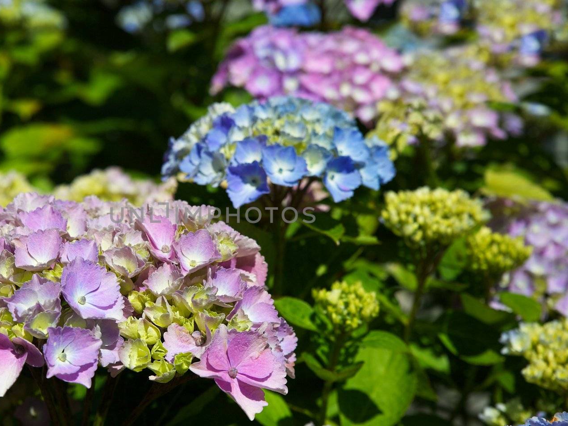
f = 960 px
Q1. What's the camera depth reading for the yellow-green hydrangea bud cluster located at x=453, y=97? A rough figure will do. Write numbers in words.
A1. twenty-nine inches

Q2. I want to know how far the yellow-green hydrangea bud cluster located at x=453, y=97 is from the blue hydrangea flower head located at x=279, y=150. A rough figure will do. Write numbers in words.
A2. ten inches

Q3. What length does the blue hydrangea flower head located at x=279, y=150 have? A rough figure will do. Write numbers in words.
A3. five inches

